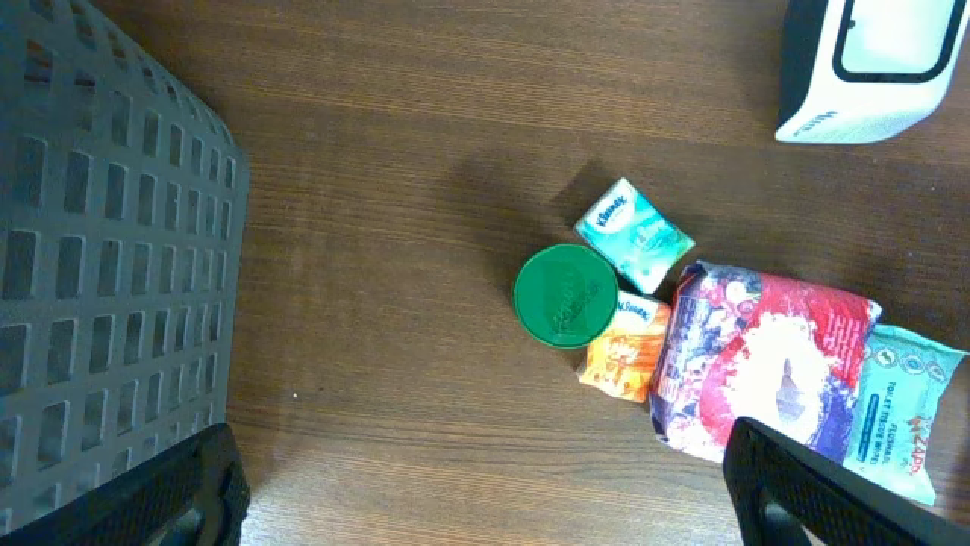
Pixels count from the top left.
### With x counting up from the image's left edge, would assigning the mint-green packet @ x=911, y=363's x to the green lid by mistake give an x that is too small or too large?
too large

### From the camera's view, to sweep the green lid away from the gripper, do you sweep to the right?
yes

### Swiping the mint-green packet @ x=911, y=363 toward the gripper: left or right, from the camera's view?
left

